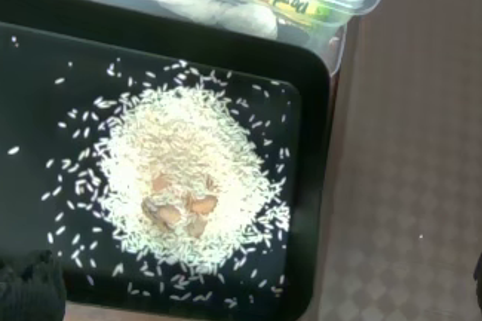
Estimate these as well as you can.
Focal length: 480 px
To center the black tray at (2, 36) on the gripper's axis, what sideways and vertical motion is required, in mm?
left by 190 / down by 37

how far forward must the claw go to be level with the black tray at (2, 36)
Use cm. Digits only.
25.8

